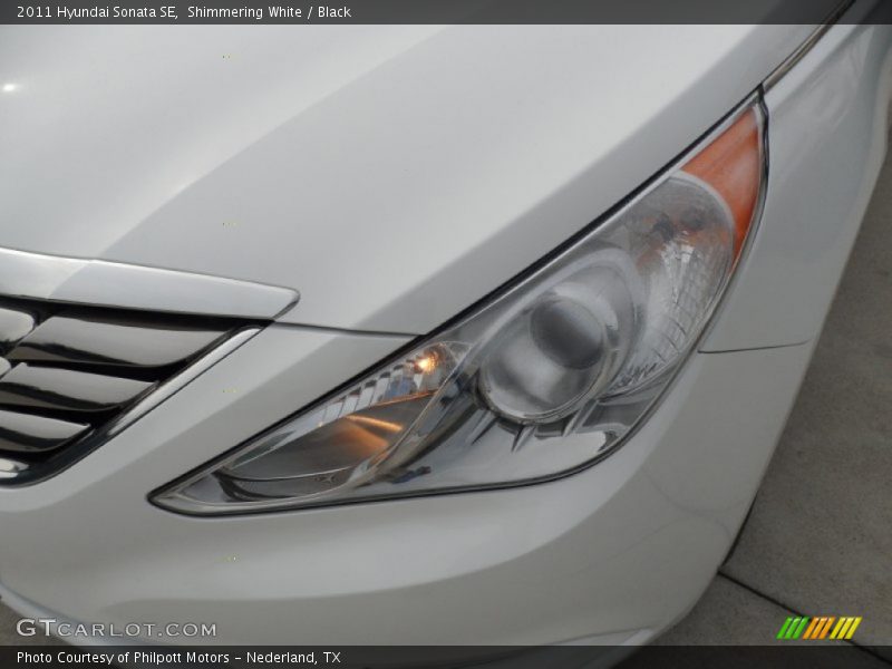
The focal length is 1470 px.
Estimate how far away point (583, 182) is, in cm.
137.3
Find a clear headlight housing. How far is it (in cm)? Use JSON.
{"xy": [523, 359], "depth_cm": 140.5}
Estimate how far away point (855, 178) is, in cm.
156.4
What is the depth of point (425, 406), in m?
1.403
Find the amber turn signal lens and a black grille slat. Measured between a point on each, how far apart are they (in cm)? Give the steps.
Amber turn signal lens: pixel (734, 170), depth ≈ 143.6 cm
Black grille slat: pixel (109, 342), depth ≈ 140.7 cm
Gap in the image plane ≈ 62.6 cm
Depth gap = 143.6 − 140.7 = 2.9 cm
Total distance = √(gap in the image plane² + depth gap²) = √(62.6² + 2.9²) = 62.7 cm
